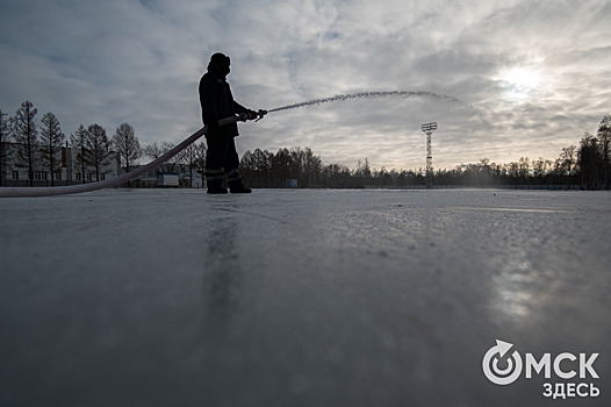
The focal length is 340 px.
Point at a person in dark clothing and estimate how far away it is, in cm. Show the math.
Location: (223, 134)
Opposite edges: (216, 54), (225, 192)
Span in the image = √((225 - 216)² + (192 - 54)²) = 138 px
Real span ≈ 181.4 cm
Distance from the camera = focal length × real span / span in the image = 340 × 181.4 / 138 = 446.9 cm
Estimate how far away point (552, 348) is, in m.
1.117
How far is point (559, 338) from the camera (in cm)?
112.5
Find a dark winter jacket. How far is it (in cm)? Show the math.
Location: (218, 101)
Opposite edges: (208, 64), (230, 136)
Span in the image = √((230 - 208)² + (136 - 64)²) = 75 px
Real span ≈ 96.9 cm
Distance from the camera = focal length × real span / span in the image = 340 × 96.9 / 75 = 439.3 cm
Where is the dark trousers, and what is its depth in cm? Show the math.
Location: (221, 159)
Opposite edges: (220, 185), (221, 135)
Span in the image = √((221 - 220)² + (185 - 135)²) = 50 px
Real span ≈ 65.6 cm
Distance from the camera = focal length × real span / span in the image = 340 × 65.6 / 50 = 446.1 cm
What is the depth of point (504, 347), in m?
1.124
